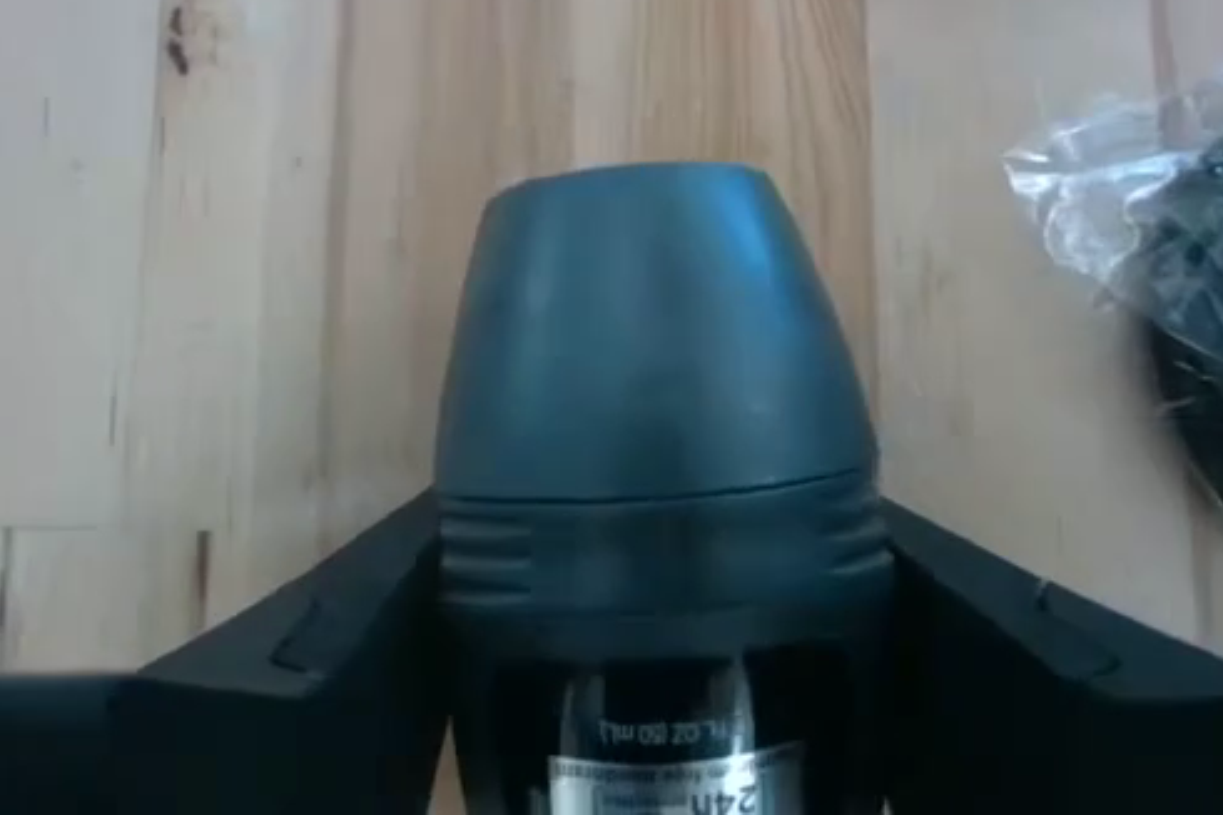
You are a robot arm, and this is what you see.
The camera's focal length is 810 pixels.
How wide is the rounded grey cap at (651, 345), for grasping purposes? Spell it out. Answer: Four centimetres
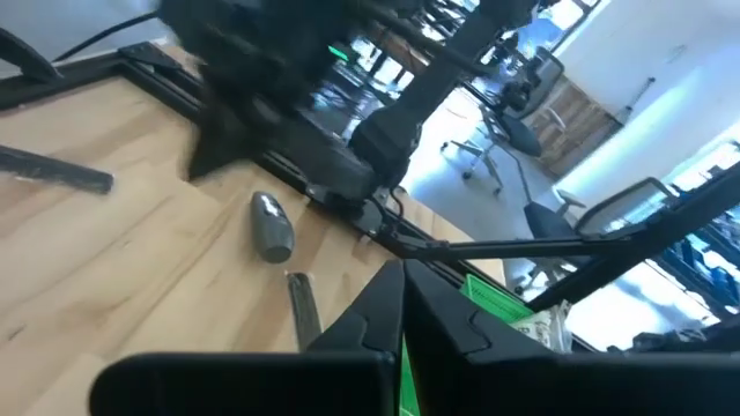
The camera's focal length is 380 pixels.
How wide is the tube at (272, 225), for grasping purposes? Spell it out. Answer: Five centimetres
